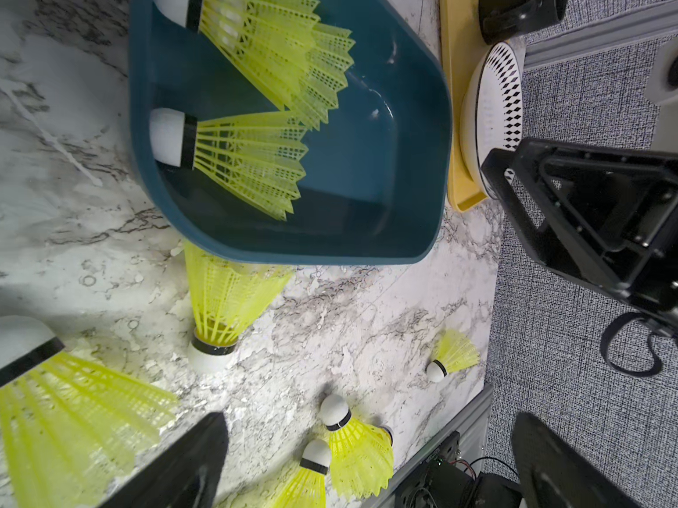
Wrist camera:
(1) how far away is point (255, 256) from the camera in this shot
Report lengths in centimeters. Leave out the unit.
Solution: 15
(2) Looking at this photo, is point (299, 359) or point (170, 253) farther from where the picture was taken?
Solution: point (299, 359)
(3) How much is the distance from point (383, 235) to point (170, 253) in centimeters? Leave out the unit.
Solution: 18
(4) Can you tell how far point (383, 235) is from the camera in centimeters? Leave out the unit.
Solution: 29
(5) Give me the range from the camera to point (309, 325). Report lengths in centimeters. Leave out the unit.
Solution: 26
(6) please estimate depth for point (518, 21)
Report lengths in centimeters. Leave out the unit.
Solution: 38
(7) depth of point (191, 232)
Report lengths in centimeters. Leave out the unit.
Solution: 13
